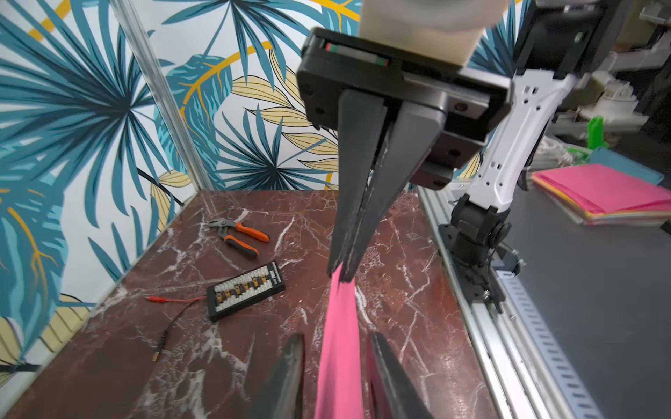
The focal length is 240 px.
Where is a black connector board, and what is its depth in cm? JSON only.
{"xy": [248, 288], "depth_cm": 46.6}
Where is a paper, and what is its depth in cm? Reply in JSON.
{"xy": [339, 381], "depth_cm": 8.9}
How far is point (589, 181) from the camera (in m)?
0.640
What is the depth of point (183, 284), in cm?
50.3
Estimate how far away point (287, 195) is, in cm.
74.5
